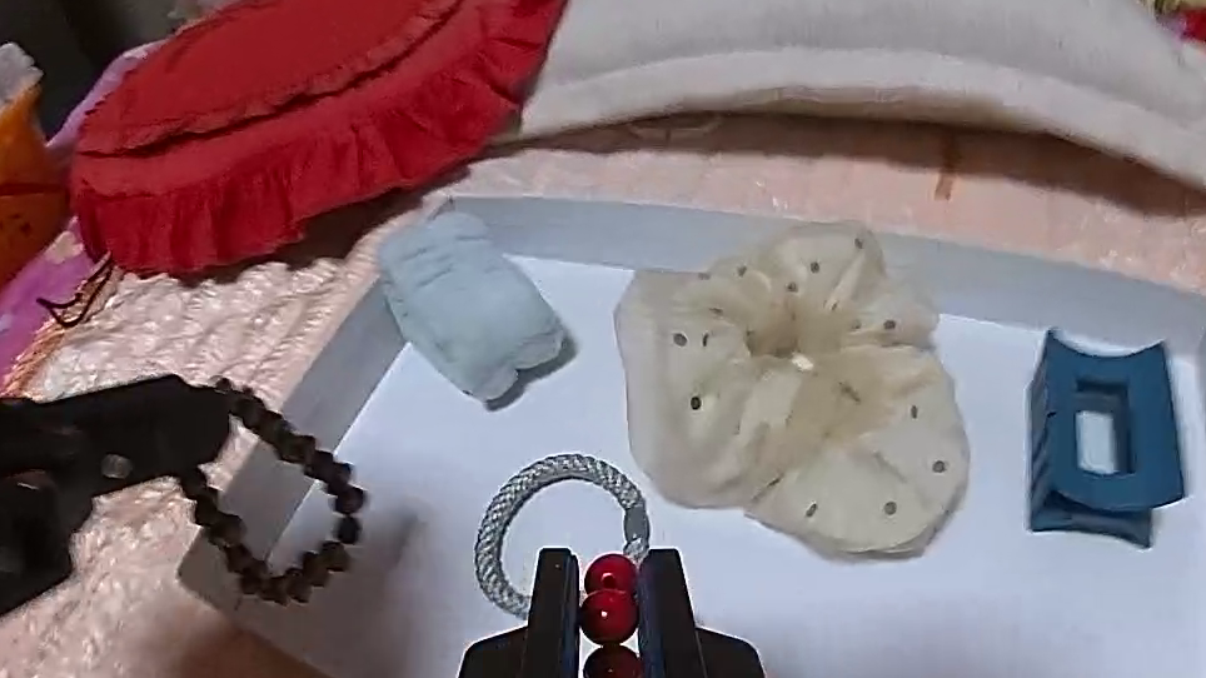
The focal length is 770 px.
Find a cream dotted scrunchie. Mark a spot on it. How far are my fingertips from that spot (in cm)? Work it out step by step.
Where the fingertips would meet: at (595, 591), depth ≈ 12.9 cm
Cream dotted scrunchie: at (797, 392), depth ≈ 23.2 cm
Ahead = object depth − fingertip depth = 23.2 − 12.9 = 10.3 cm
Right of the fingertips ≈ 6.3 cm
Down from the fingertips ≈ -3.2 cm
Total distance = √(ahead² + right² + down²) = √(10.3² + 6.3² + (-3.2)²) = 12.5 cm
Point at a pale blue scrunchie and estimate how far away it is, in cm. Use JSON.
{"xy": [472, 323], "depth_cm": 27.9}
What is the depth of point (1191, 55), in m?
0.262
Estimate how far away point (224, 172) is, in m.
0.366
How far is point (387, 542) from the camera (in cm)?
26.1
